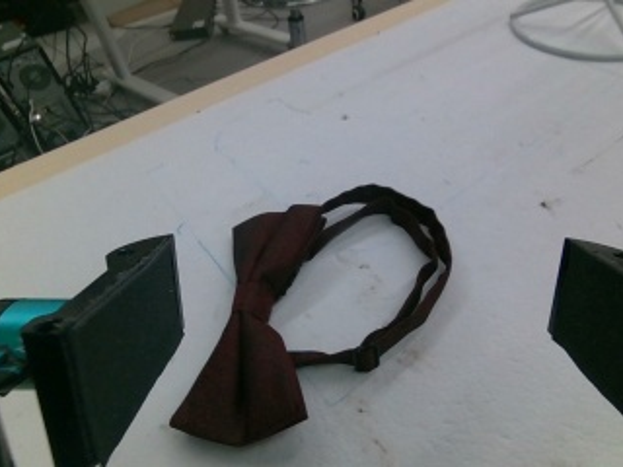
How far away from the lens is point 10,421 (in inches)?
7.48

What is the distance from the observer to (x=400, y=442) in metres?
0.17

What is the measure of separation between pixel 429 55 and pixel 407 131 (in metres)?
0.12

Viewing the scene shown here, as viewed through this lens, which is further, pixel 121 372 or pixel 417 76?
pixel 417 76

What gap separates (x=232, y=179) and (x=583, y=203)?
0.22m

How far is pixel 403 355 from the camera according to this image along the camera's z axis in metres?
0.19

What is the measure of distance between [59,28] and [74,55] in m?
0.36

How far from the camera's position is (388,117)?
0.32 meters

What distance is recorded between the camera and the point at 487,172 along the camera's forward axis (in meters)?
0.27

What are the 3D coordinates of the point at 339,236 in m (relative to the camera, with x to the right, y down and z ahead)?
(0.016, 0.002, 0.242)

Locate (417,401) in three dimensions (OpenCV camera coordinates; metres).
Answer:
(0.045, 0.071, 0.177)

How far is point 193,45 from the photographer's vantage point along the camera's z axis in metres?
1.96

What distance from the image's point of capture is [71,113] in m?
1.42

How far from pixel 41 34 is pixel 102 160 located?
245.4cm

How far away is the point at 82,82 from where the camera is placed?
5.605 feet

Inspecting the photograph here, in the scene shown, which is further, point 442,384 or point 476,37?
point 476,37

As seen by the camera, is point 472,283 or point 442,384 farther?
point 472,283
